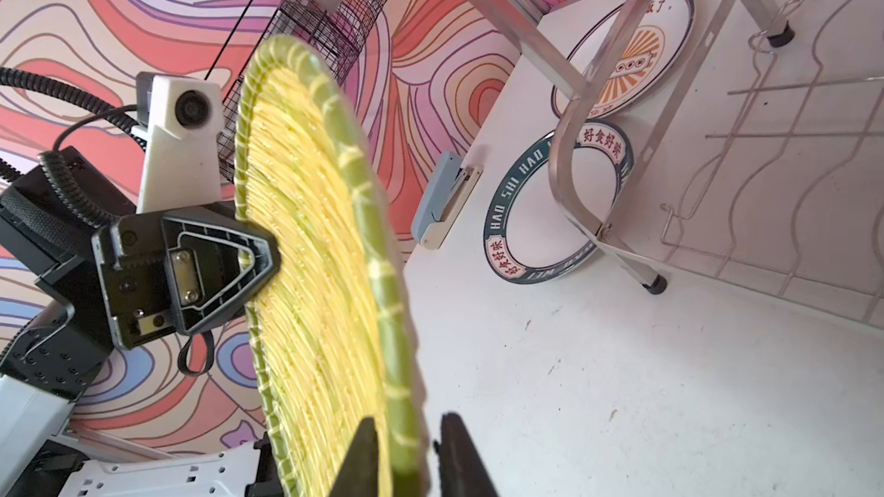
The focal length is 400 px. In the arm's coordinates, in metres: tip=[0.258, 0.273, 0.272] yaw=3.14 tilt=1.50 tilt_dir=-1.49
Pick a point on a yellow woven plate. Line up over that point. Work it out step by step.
Yellow woven plate: pixel (327, 319)
Where the gripper would land: below the image
Gap right in the image ≈ -0.036 m
Gap up in the image ≈ 0.056 m
Image right, in the arm's axes = (cos(yaw), sin(yaw)) = (cos(3.14), sin(3.14)) = (-1.000, 0.002)
Image up, in the arm's axes = (-sin(yaw), cos(yaw)) = (-0.002, -1.000)
Move = gap right × image right + gap up × image up = -0.036 × (-1.000, 0.002) + 0.056 × (-0.002, -1.000) = (0.036, -0.056) m
New position = tip + move = (0.258, 0.273) + (0.036, -0.056) = (0.294, 0.217) m
Length of the move = √(0.036² + (-0.056)²) = 0.067 m
Lined up before moving (within 0.02 m)? 0.067 ≥ 0.02, so no
